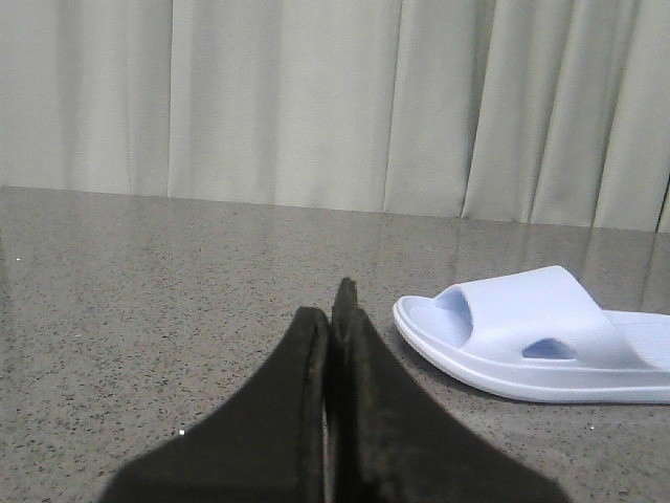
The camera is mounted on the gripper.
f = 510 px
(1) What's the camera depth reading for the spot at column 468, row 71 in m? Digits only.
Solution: 0.699
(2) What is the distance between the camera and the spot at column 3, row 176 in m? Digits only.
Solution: 0.740
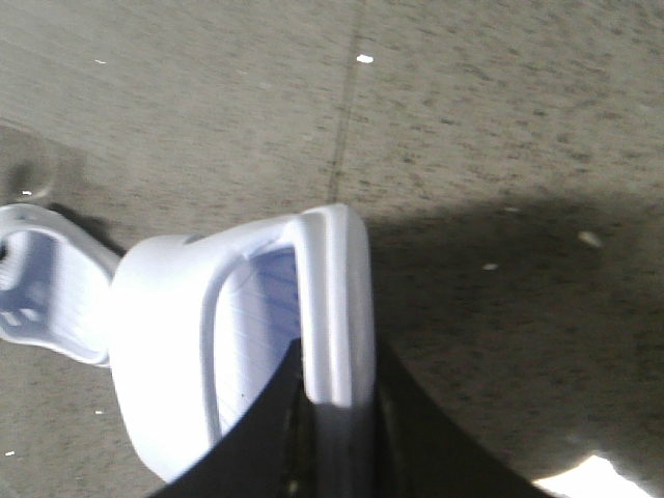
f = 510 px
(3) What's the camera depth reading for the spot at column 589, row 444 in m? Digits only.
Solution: 0.175
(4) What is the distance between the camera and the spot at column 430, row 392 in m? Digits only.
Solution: 0.215
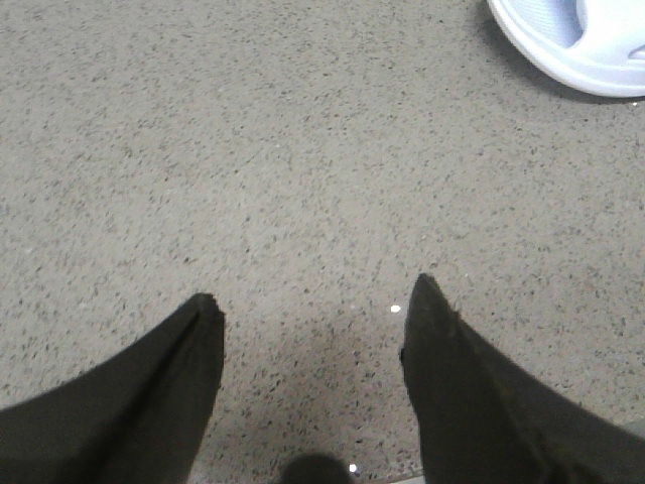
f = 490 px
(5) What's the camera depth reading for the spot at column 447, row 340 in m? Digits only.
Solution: 0.100
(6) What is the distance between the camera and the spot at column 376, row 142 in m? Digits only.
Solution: 0.309
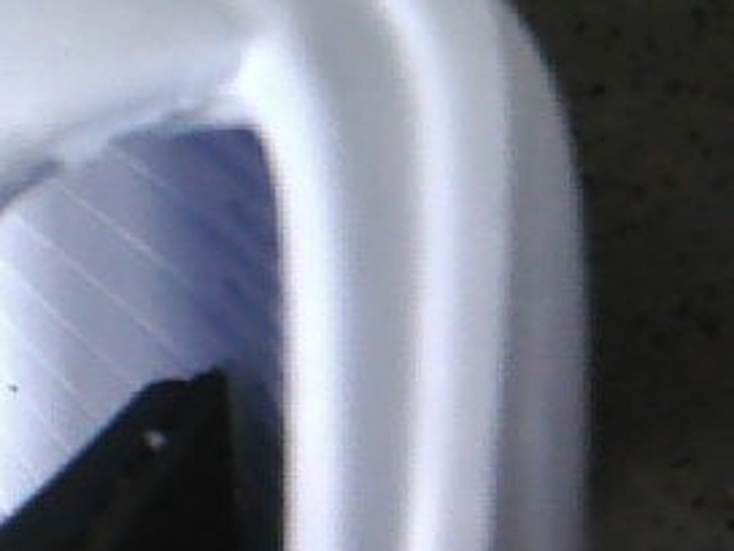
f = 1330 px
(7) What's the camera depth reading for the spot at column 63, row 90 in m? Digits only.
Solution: 0.097
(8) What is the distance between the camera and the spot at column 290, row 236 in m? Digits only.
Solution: 0.091
